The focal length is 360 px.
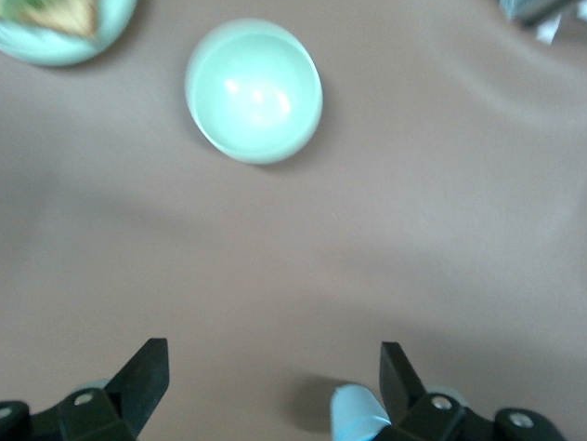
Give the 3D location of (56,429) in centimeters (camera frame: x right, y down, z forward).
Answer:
(-6.6, 5.8, 9.9)

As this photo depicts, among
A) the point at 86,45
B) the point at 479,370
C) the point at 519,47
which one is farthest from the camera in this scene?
the point at 479,370

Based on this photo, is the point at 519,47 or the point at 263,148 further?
the point at 519,47

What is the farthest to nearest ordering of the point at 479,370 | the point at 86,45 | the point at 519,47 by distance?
1. the point at 479,370
2. the point at 519,47
3. the point at 86,45

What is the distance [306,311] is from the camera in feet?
1.500

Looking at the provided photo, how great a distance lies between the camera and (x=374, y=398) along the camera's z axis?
1.492ft

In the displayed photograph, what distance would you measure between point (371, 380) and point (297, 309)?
0.140 meters

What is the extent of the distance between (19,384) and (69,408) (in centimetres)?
47.1

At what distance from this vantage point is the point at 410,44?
1.400 feet

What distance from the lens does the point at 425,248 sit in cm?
45.7

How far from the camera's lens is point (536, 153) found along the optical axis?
45.0 centimetres

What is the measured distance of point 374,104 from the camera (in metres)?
0.432

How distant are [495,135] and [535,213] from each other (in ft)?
0.380

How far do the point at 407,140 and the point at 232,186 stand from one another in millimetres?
220

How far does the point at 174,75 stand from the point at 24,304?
0.331m

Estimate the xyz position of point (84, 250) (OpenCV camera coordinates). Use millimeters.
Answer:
(-252, 37, 435)

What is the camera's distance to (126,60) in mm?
413

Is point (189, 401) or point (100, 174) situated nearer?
point (100, 174)

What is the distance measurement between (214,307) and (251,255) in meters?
0.081

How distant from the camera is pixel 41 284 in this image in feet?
1.430

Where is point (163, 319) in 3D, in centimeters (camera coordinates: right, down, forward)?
(-16.2, 12.4, 44.9)

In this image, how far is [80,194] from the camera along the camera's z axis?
1.402 feet

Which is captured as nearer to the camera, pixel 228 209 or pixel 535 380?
pixel 228 209
